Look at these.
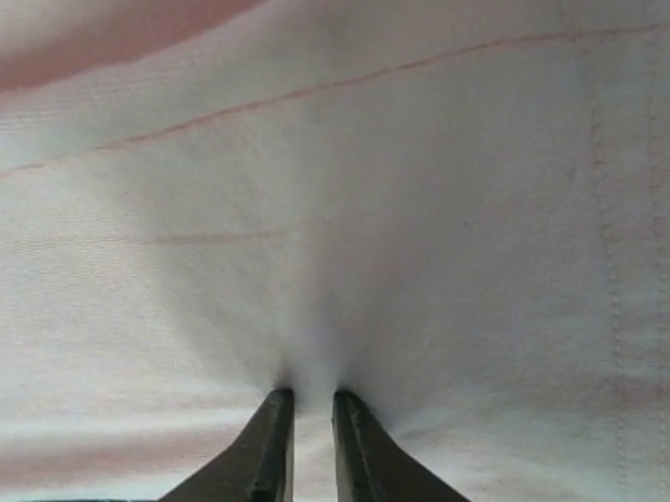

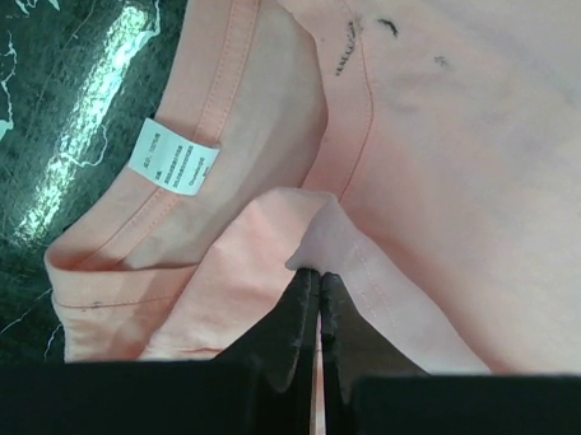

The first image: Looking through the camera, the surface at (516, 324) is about 12 cm away.
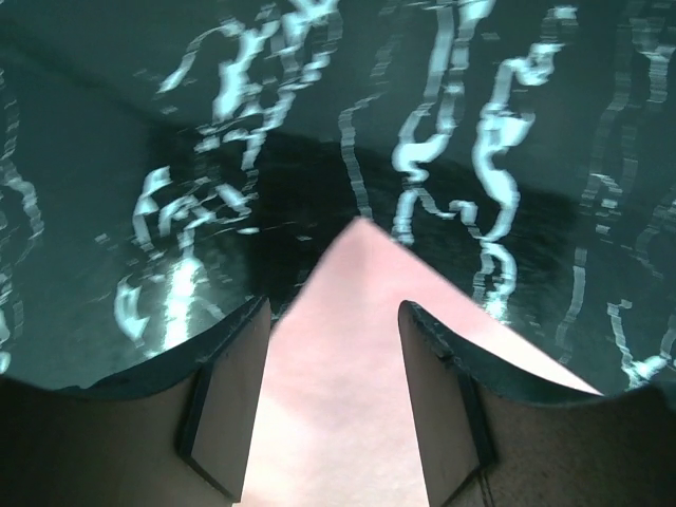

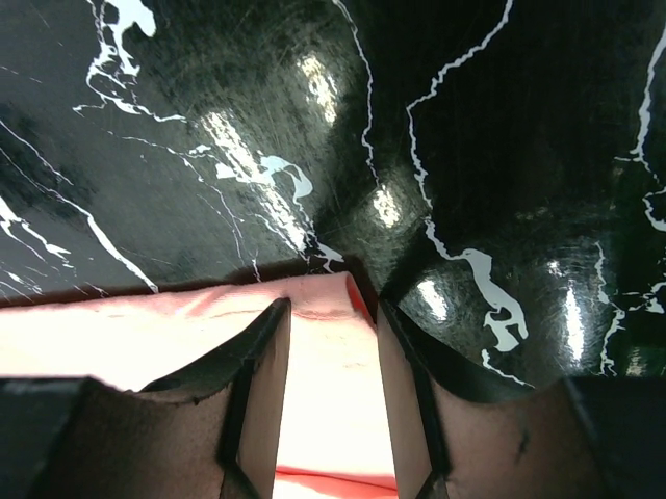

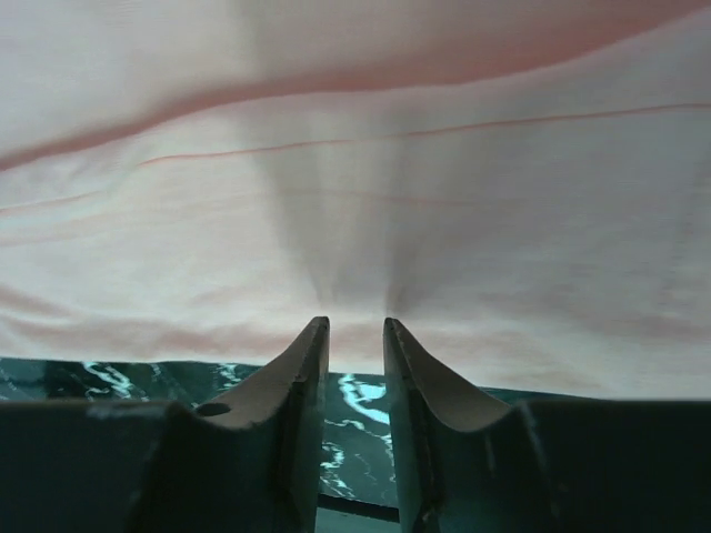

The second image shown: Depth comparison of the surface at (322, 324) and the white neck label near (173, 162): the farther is the white neck label near (173, 162).
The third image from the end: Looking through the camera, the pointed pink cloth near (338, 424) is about 21 cm away.
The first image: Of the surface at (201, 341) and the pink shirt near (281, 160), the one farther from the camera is the surface at (201, 341).
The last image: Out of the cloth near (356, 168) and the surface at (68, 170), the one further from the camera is the surface at (68, 170).
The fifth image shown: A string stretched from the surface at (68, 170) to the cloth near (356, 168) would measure 10 cm.
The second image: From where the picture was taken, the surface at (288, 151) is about 22 cm away.
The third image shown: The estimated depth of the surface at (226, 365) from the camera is 10 cm.
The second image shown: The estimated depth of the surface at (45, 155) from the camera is 22 cm.
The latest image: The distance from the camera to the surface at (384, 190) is 12 cm.
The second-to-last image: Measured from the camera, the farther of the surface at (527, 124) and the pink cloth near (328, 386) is the pink cloth near (328, 386).
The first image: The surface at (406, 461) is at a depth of 10 cm.
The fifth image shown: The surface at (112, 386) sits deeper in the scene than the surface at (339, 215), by 15 cm.
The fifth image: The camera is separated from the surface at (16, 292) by 20 cm.
